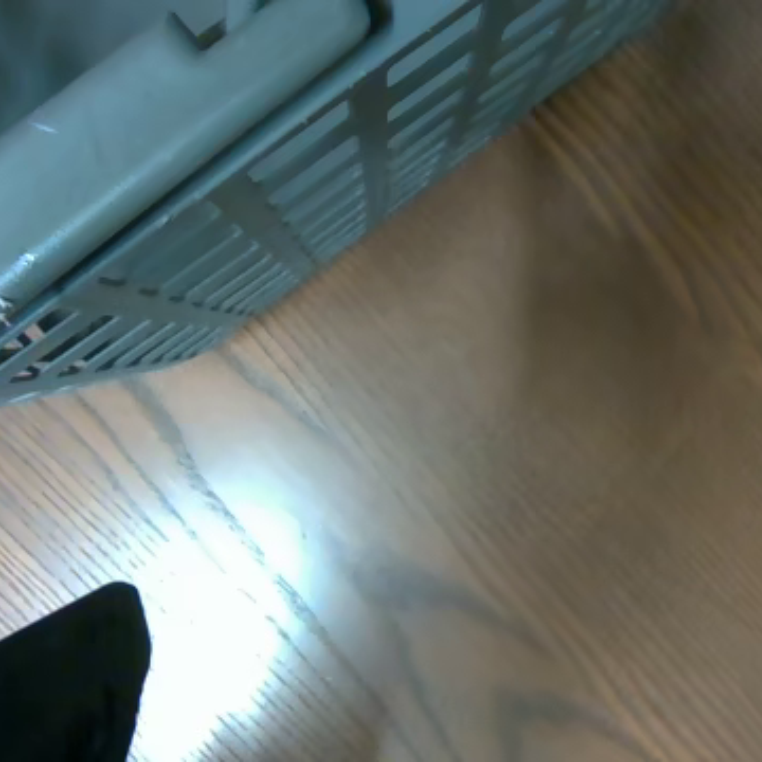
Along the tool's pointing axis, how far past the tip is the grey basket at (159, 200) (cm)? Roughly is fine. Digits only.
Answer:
5
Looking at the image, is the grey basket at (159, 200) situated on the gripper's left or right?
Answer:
left
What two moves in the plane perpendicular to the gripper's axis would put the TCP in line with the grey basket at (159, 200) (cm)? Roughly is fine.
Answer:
5 left, then 5 up
